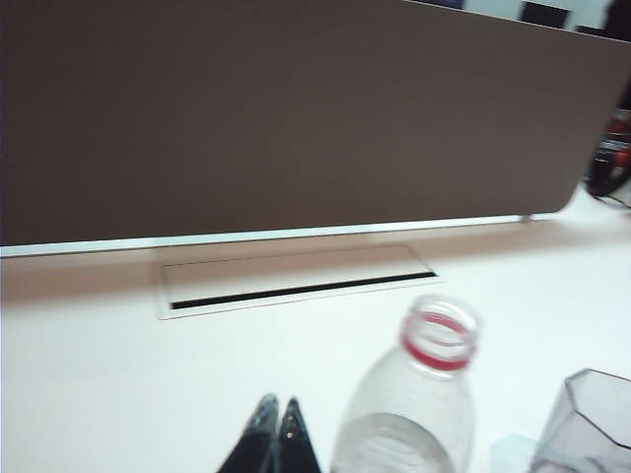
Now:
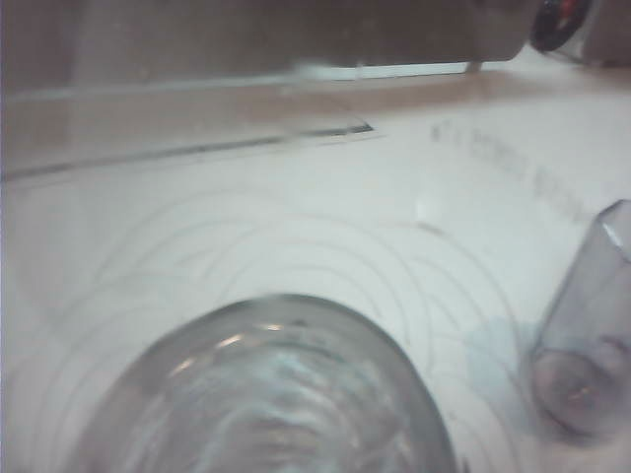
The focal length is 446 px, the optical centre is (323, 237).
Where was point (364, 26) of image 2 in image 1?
[433, 194]
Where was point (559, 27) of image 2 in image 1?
[612, 175]
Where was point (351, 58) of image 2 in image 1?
[422, 215]
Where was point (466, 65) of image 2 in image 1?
[519, 216]
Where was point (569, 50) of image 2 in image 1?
[620, 198]
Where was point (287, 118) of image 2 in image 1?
[372, 263]
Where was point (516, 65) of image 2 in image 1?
[564, 214]
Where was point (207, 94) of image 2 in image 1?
[315, 241]
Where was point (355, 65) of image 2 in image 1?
[425, 219]
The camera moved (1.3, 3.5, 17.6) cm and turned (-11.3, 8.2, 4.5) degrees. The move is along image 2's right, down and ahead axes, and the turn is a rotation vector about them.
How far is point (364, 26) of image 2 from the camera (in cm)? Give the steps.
In image 1: (433, 194)
Lens distortion: small
With the camera's turn undone = (433, 194) rotated by (11.3, -8.2, -4.5) degrees = (363, 98)
Shift in y = 98 - 26 = 72 px
Pixels from centre = 98 - 237 = -139 px
Depth = (focal length · move down - pixels from centre · move ahead) / shift = (446 · 3.5 - (-139) · 17.6) / 72 = (1561 - (-2446.4)) / 72 = 4007.4 / 72 = 55.7 cm
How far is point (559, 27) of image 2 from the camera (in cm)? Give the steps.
In image 1: (612, 175)
Lens distortion: small
With the camera's turn undone = (612, 175) rotated by (11.3, -8.2, -4.5) degrees = (532, 70)
Shift in y = 70 - 27 = 43 px
Pixels from centre = 70 - 237 = -167 px
Depth = (focal length · move down - pixels from centre · move ahead) / shift = (446 · 3.5 - (-167) · 17.6) / 43 = (1561 - (-2939.2)) / 43 = 4500.2 / 43 = 104.7 cm
